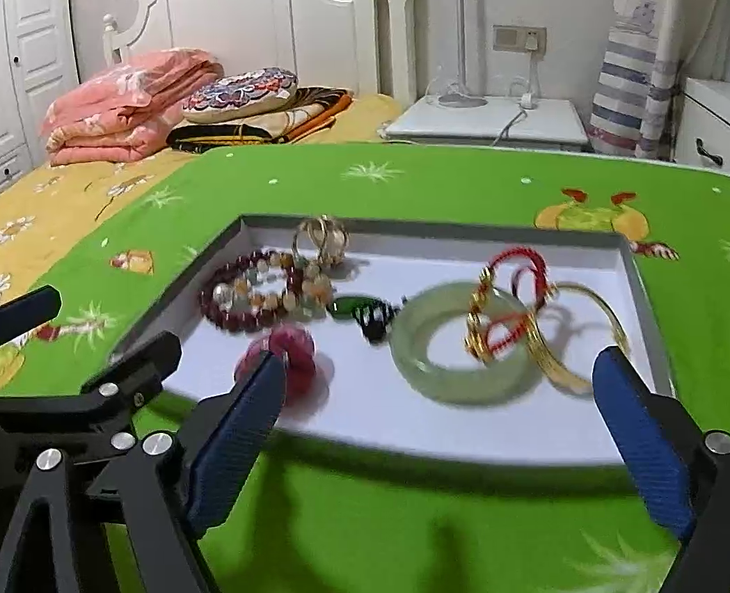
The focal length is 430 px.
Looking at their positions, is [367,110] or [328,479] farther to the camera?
[367,110]

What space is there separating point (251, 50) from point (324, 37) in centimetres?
32.2

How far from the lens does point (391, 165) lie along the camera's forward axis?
0.46 metres

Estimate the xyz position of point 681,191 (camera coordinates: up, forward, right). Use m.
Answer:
(0.101, 0.344, 0.323)

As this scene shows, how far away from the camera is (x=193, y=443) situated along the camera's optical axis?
8.2 cm

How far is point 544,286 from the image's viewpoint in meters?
0.22

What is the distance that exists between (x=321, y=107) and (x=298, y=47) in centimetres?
37.5

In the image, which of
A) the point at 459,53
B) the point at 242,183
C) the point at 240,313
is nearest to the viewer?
the point at 240,313

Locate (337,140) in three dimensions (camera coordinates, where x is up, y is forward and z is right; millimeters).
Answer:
(417, 1108, -82)

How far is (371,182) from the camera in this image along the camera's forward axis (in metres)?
0.43

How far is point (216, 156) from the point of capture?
0.57m

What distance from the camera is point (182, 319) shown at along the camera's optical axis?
28.0cm

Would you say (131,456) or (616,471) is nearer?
(131,456)

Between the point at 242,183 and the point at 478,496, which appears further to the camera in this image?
the point at 242,183

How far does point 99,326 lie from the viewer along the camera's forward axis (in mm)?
298

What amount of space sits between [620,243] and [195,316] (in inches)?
11.72

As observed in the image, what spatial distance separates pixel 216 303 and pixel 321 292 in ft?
0.24

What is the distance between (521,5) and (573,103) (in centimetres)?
37.3

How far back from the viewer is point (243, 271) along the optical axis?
32.2 cm

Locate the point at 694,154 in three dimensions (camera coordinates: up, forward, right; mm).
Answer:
(266, 623, 638)

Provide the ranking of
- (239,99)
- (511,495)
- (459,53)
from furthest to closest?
(459,53) → (239,99) → (511,495)

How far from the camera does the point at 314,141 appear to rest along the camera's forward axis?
1.11 metres

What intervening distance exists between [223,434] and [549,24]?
1437 mm
